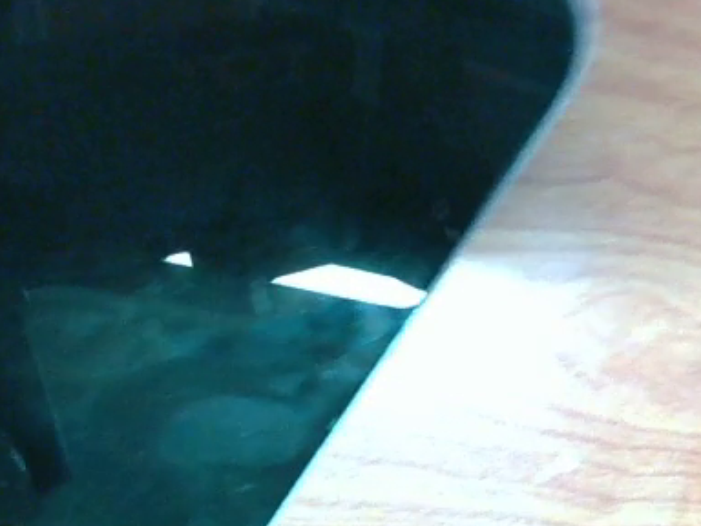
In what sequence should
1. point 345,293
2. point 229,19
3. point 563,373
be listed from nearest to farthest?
point 229,19 < point 345,293 < point 563,373

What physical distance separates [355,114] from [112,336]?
1.81 inches

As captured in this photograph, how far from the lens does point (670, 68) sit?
0.106 meters

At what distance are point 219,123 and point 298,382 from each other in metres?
0.043

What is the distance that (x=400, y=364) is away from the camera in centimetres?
11.9

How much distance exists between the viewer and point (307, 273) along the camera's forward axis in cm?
10.4

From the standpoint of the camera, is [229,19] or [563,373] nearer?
[229,19]

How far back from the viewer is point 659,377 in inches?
5.38

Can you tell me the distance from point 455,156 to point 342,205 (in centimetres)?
1.8

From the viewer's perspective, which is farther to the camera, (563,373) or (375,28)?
(563,373)

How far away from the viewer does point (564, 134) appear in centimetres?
10.6

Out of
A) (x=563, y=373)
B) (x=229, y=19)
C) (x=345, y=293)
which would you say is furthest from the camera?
(x=563, y=373)

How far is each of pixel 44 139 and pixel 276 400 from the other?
5.2 cm

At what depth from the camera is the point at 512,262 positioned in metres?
0.115

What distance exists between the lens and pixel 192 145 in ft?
0.302

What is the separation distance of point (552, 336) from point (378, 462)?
0.039m

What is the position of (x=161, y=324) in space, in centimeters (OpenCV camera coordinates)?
(-2.7, 0.9, 10.2)

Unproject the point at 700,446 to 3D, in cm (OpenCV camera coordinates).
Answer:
(7.6, 4.0, 15.1)

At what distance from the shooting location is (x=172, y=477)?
116mm

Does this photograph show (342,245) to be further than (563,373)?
No

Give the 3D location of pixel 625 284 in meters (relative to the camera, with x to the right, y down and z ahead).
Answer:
(0.048, 0.004, 0.123)

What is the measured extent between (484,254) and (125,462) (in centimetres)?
6.6

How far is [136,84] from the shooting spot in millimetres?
87
